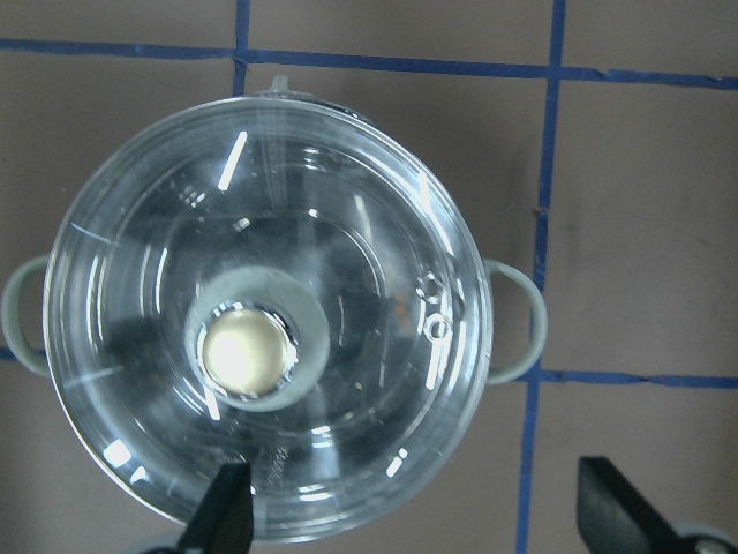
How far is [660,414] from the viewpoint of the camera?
17.33 inches

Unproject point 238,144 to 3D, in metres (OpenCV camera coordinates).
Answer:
(-0.076, -0.076, 0.307)

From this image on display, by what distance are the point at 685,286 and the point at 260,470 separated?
35.4cm

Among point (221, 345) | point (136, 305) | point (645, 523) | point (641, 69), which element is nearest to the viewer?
point (645, 523)

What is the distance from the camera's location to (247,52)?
0.409 metres

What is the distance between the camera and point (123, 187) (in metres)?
0.292

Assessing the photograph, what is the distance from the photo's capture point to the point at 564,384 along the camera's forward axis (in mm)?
437

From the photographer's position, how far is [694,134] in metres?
0.418

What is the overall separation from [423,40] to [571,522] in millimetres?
408

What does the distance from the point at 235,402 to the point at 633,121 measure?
1.194ft

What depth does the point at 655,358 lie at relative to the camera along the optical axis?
0.436 m

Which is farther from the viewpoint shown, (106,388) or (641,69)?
(641,69)

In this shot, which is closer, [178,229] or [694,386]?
[178,229]

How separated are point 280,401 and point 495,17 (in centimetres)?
33.0

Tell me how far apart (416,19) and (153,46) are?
0.201 meters

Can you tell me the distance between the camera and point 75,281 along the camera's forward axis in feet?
0.966

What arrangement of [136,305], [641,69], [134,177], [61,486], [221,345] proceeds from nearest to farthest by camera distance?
[221,345]
[134,177]
[136,305]
[641,69]
[61,486]

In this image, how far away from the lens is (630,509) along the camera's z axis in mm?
116

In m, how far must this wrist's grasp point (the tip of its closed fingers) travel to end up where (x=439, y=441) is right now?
0.150

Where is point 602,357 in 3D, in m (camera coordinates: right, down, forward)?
(0.187, 0.065, 0.435)

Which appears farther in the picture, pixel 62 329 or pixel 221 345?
pixel 62 329

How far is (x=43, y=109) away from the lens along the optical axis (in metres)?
0.412

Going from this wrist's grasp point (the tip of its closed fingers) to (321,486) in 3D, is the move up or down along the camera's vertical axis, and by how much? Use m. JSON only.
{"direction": "down", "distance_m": 0.065}

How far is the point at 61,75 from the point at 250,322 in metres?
0.308

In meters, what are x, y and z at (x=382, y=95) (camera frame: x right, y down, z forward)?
(0.008, -0.140, 0.413)

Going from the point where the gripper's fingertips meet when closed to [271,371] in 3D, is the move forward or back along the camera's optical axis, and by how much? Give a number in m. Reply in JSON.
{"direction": "forward", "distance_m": 0.074}

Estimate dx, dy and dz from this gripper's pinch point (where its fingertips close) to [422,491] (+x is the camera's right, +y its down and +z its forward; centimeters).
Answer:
(3.1, 11.9, 28.4)
